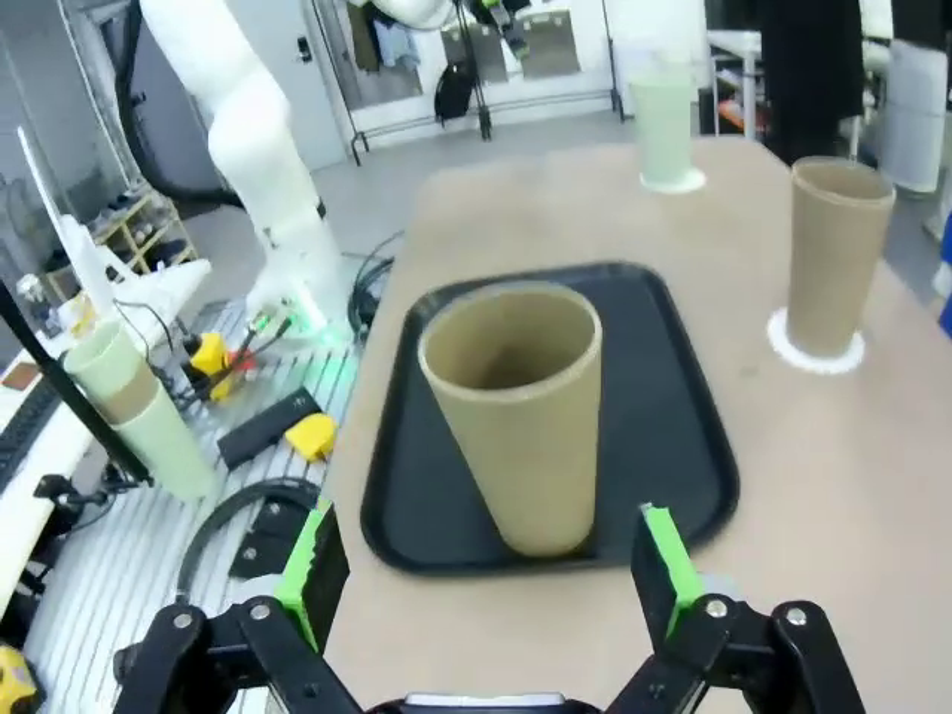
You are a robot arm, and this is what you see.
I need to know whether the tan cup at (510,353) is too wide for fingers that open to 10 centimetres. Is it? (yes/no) no
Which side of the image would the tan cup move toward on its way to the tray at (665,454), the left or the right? right
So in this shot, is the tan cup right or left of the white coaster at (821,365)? left
